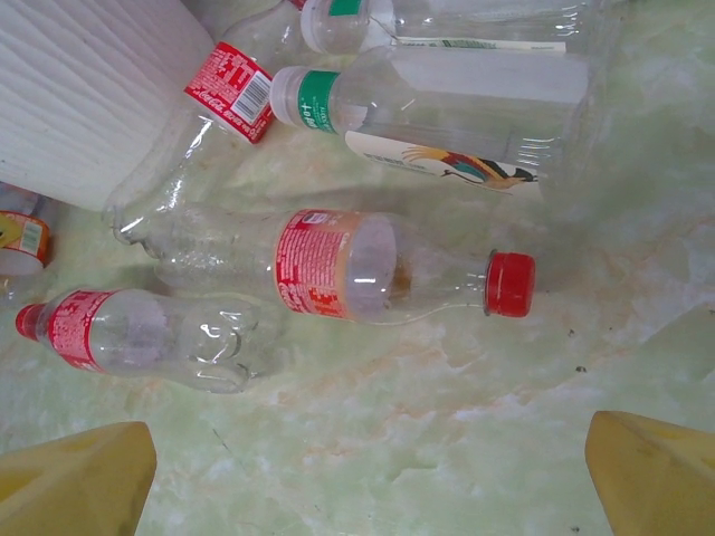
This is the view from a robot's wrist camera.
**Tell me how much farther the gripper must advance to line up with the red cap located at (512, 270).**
10.7 centimeters

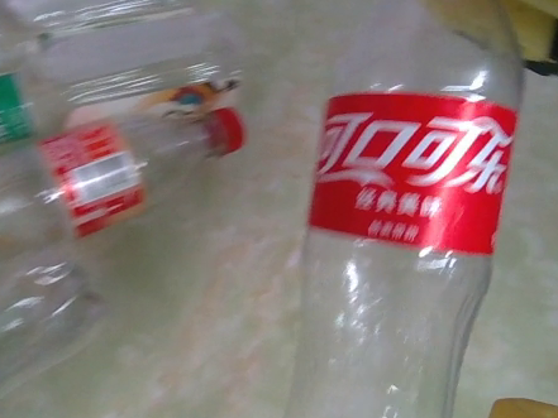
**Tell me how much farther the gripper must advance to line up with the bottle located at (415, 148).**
7.3 centimeters

